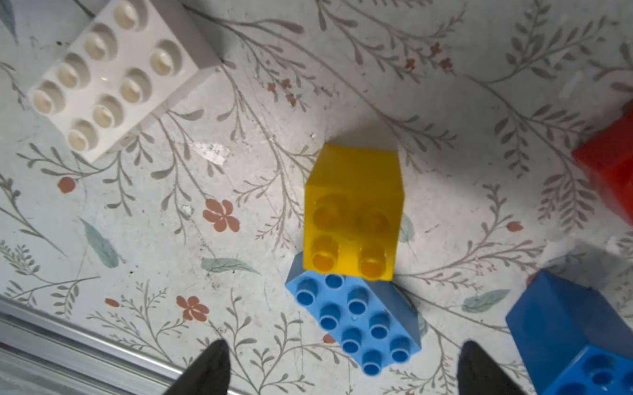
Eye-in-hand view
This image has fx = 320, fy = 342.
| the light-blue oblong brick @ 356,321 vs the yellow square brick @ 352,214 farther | the light-blue oblong brick |
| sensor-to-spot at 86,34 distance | 11.1 cm |
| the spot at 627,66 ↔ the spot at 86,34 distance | 18.7 cm |
